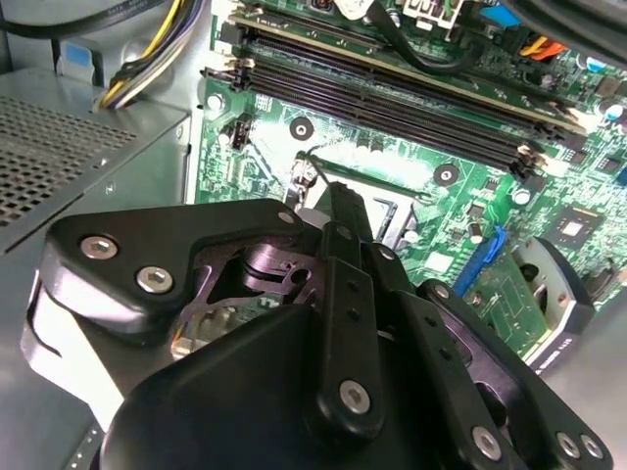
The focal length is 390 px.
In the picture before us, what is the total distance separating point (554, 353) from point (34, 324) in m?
0.171

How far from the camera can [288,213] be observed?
121 mm

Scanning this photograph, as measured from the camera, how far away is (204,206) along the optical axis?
0.099m

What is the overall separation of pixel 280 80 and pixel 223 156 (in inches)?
2.07

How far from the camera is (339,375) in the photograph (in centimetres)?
6.6

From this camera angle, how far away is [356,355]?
0.072 m

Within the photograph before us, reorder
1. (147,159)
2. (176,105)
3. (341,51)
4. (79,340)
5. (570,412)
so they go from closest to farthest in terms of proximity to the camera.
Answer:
(79,340) → (570,412) → (341,51) → (147,159) → (176,105)

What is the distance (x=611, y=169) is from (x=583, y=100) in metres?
0.038

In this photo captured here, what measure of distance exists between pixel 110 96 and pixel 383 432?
18.3 centimetres

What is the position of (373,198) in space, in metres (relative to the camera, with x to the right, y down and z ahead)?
(0.031, -0.018, 0.199)

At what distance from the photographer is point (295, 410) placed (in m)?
0.064

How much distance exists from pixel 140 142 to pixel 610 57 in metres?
0.165

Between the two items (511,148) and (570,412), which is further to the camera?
(511,148)

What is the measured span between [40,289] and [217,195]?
0.150 m

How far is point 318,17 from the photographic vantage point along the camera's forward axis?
0.161 meters

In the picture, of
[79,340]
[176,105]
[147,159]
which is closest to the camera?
[79,340]

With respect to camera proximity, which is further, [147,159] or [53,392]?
[147,159]

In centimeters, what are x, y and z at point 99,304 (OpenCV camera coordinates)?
(-3.6, 1.2, 6.6)

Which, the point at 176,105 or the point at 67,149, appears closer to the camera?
the point at 67,149

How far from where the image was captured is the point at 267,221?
0.108 meters

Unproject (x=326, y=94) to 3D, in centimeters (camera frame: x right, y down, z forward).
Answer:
(0.6, -6.2, 17.4)

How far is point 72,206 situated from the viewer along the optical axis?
0.124 metres

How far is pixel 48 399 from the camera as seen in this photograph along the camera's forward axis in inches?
5.63
